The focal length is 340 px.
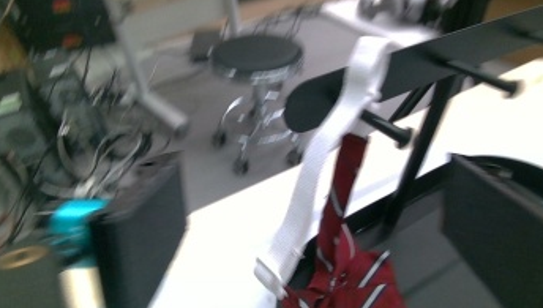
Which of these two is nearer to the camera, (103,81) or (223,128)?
(223,128)

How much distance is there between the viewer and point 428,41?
0.527ft

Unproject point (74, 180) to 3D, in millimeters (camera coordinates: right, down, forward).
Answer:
(-740, 101, 1302)

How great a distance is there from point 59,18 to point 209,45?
3.130 ft

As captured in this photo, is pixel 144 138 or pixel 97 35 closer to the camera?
pixel 144 138

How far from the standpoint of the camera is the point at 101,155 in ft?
4.68

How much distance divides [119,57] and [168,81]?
53.3 centimetres

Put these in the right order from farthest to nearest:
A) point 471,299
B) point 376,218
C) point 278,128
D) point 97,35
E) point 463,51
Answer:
point 97,35, point 278,128, point 376,218, point 471,299, point 463,51

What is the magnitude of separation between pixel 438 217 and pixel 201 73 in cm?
183.4

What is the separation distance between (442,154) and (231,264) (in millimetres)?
263

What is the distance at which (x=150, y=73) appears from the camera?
203.3 centimetres

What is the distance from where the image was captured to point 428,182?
0.33 m

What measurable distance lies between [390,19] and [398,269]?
2309mm

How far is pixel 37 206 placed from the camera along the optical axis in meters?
1.23

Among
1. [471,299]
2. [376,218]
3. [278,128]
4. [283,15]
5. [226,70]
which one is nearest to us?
[471,299]

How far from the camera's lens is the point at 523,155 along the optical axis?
1.212 feet

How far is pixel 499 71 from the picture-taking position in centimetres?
177.0

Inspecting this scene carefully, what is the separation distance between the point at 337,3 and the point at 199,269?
106.27 inches

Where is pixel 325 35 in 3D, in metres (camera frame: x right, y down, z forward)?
(0.362, -0.783, 2.263)

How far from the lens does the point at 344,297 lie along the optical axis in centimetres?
25.9

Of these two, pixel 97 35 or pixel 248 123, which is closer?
pixel 248 123

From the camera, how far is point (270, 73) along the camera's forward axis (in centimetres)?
105.8

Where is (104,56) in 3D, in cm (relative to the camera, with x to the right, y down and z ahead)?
(-109.1, -64.2, 227.0)
